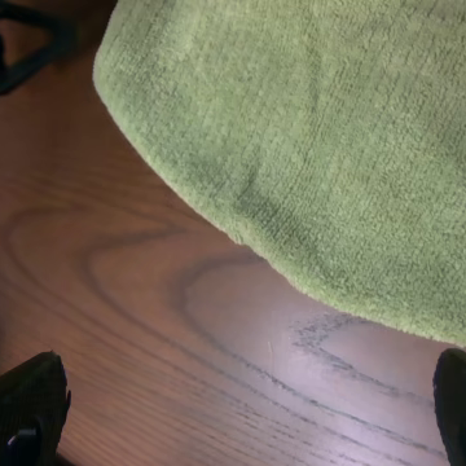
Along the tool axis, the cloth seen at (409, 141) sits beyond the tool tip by 12.4 cm.
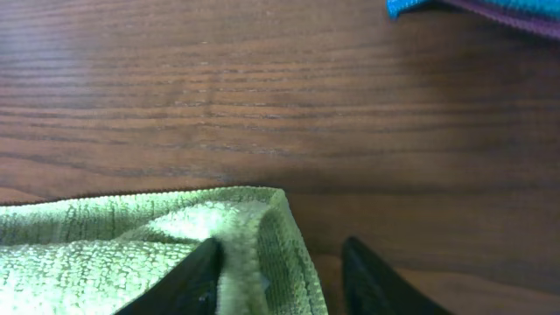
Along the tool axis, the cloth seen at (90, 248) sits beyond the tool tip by 1.1 cm.
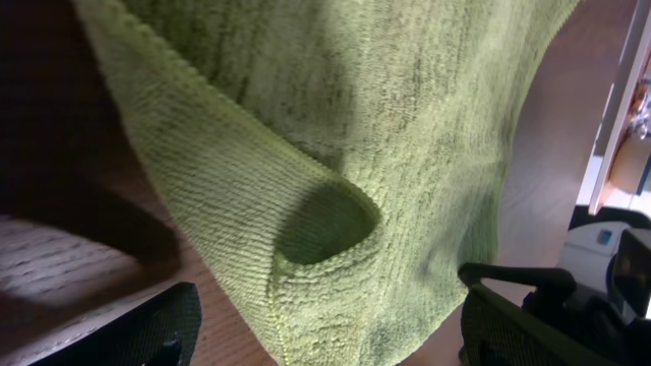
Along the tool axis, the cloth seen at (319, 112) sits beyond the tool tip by 5.5 cm.
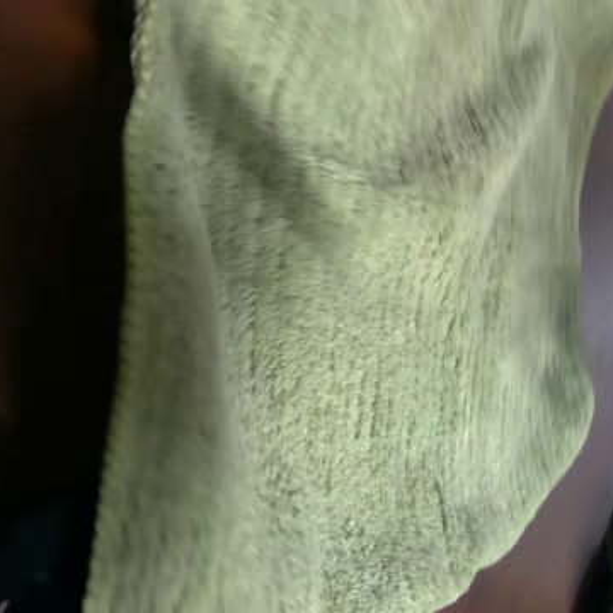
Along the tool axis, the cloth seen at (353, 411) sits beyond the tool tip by 6.0 cm.
